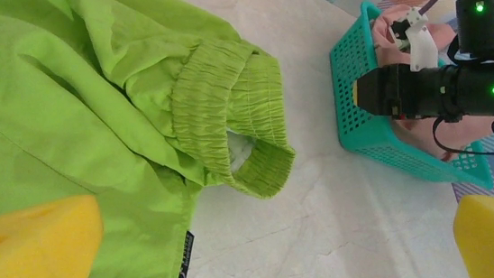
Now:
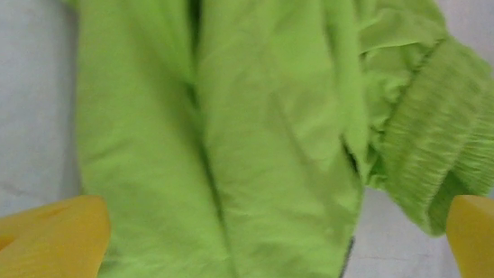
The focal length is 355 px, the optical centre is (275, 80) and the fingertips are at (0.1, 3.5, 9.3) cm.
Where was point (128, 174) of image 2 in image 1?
out of view
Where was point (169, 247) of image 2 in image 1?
out of view
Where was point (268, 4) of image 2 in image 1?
out of view
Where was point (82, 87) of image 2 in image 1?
out of view
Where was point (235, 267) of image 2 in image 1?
out of view
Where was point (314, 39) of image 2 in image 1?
[44, 95]
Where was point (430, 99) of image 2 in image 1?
[189, 95]
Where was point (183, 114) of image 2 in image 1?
out of view
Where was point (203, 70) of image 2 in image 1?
out of view
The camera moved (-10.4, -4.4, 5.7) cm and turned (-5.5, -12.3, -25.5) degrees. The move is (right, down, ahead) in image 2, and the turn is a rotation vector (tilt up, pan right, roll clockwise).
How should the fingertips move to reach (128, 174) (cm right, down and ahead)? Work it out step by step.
Match in image 1: out of view, so can't triangulate
Estimated depth ≈ 16.5 cm
Right of the camera = (x - centre x) · depth / focal length = (128 - 275) · 16.5 / 355 = -6.8 cm
Down from the camera = (y - centre y) · depth / focal length = (174 - 80) · 16.5 / 355 = 4.4 cm
Offset = (right, down, depth) - fingertips = (-6.8, 4.4, 16.5) - (0.1, 3.5, 9.3) = (-6.9, 0.9, 7.2) cm
Would the fingertips close on that exact spot? no
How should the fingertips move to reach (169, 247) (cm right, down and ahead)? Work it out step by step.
Match in image 1: out of view, so can't triangulate
Estimated depth ≈ 18.0 cm
Right of the camera = (x - centre x) · depth / focal length = (169 - 275) · 18.0 / 355 = -5.4 cm
Down from the camera = (y - centre y) · depth / focal length = (247 - 80) · 18.0 / 355 = 8.5 cm
Offset = (right, down, depth) - fingertips = (-5.4, 8.5, 18.0) - (0.1, 3.5, 9.3) = (-5.5, 5.0, 8.7) cm
Would the fingertips close on that exact spot? no
